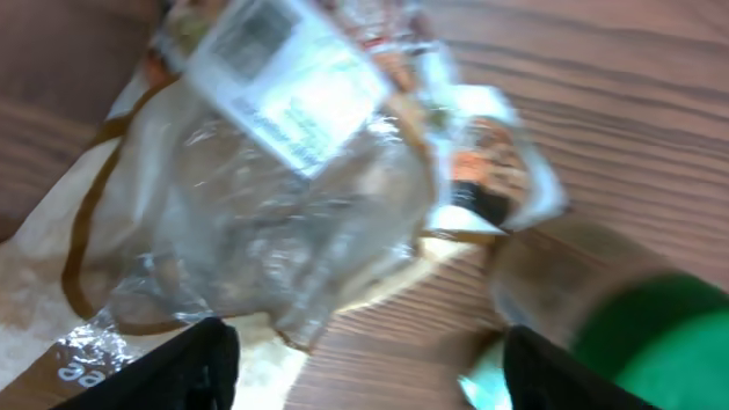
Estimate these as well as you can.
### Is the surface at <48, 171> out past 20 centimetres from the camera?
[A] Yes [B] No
B

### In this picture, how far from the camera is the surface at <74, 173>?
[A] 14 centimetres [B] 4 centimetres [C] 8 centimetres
A

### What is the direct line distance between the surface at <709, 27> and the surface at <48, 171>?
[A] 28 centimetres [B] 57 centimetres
A

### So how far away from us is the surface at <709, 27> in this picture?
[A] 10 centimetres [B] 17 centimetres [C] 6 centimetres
B

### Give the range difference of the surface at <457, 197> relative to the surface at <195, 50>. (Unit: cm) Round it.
4 centimetres

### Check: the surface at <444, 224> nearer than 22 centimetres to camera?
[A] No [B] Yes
B

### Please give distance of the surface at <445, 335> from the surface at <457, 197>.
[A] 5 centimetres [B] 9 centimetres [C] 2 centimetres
B

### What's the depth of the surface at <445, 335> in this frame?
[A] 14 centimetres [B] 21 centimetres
B

